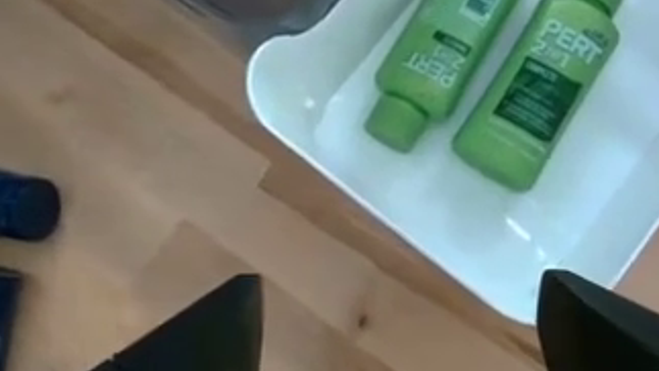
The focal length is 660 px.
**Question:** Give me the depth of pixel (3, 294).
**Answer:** ~28.8 cm.

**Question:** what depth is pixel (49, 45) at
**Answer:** ~33.1 cm.

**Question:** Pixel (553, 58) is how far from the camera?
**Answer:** ~26.3 cm.

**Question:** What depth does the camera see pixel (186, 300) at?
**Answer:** ~29.5 cm.

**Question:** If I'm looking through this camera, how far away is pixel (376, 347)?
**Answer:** ~28.0 cm.

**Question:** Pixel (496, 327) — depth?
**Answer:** ~27.5 cm.

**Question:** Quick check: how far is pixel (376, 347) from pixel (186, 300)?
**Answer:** ~8.6 cm.

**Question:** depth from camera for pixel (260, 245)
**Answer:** ~29.6 cm.

